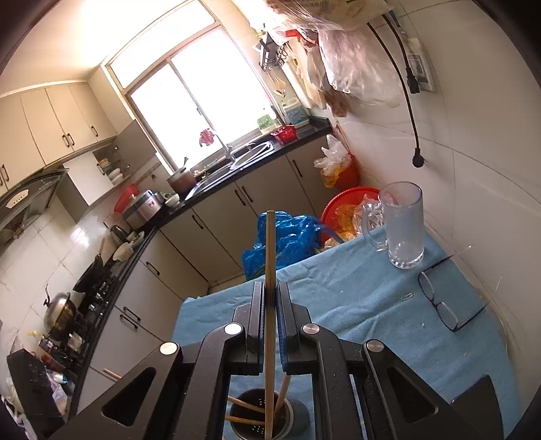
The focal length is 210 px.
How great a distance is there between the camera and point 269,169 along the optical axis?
1266 millimetres

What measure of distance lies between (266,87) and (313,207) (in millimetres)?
1059

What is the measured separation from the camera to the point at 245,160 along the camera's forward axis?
139.5 cm

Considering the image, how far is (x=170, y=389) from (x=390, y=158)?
31.49 inches

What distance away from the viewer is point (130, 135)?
1.494 meters

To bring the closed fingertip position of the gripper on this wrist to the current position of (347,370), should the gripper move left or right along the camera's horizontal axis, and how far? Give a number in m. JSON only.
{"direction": "right", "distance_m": 0.026}

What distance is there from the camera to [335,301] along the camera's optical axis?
0.374m

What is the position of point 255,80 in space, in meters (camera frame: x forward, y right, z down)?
(1.424, -0.094, -1.312)

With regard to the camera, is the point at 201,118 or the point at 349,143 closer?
the point at 349,143

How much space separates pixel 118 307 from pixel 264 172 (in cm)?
119.1

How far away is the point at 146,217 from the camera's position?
54.48 inches

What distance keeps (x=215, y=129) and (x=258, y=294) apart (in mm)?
1877

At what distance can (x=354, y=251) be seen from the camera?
44.3cm

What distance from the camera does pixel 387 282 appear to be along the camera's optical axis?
340 mm

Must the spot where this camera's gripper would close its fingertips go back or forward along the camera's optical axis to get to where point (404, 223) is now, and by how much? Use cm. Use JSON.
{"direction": "forward", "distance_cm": 15.9}

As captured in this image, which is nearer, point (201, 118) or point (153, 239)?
point (153, 239)

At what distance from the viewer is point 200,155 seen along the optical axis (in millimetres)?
1790

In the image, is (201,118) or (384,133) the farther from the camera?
(201,118)

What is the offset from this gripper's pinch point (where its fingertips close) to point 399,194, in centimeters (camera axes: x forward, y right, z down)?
(17.2, 22.7, -10.3)

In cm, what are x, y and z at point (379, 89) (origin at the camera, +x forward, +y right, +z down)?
(34.2, 26.0, -33.4)

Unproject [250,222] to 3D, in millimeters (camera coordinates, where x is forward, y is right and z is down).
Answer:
(1469, -116, -75)

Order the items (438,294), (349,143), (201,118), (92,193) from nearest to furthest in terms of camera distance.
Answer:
(438,294) < (349,143) < (92,193) < (201,118)

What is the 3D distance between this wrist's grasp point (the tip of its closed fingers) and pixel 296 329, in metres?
0.048

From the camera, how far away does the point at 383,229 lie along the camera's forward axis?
0.437 m

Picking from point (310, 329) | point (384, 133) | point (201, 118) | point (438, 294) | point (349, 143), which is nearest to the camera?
point (310, 329)

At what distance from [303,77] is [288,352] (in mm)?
1016

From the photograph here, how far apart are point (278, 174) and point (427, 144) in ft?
3.242
